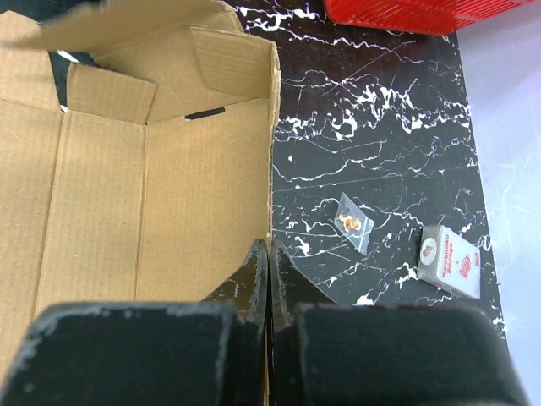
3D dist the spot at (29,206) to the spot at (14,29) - 98 mm
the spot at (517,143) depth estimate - 507 mm
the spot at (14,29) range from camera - 179 mm
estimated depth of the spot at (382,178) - 384 mm
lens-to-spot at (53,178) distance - 182 mm
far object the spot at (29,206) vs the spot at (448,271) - the spot at (448,271)
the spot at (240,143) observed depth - 191 mm
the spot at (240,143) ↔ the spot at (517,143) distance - 511 mm
